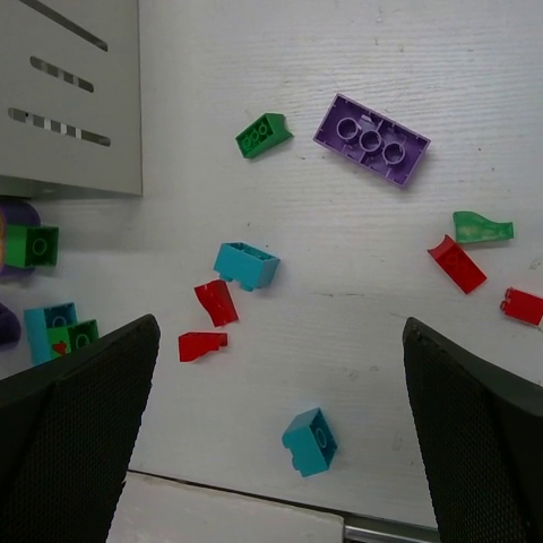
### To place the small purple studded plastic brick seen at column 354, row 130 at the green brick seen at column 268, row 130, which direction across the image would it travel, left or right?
left

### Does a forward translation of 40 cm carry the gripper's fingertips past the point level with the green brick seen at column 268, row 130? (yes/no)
Yes.

